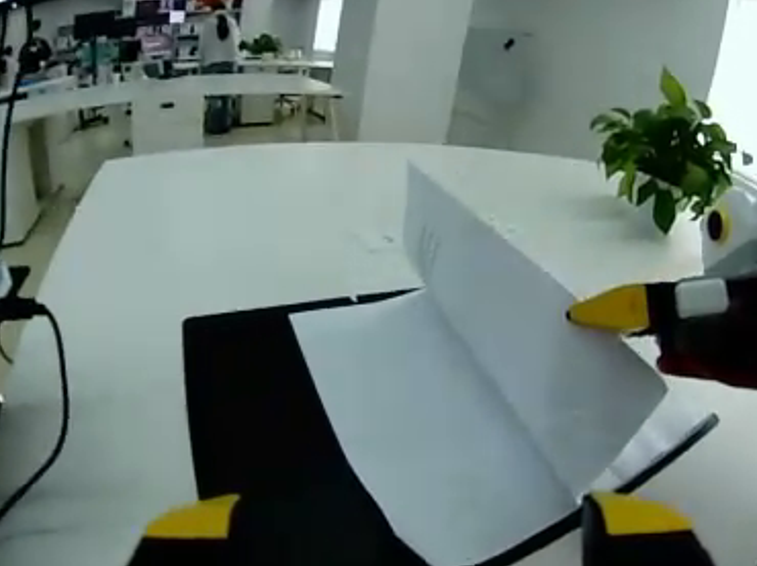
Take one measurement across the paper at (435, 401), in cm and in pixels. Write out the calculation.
Actual size ~ 19.4 cm
Edges: (364, 484), (547, 275)
Apparent size = sqrt((547 - 364)**2 + (484 - 275)**2) = 278 px
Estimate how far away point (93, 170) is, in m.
2.93
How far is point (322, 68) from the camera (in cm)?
488.7
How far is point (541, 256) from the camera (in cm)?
66.2
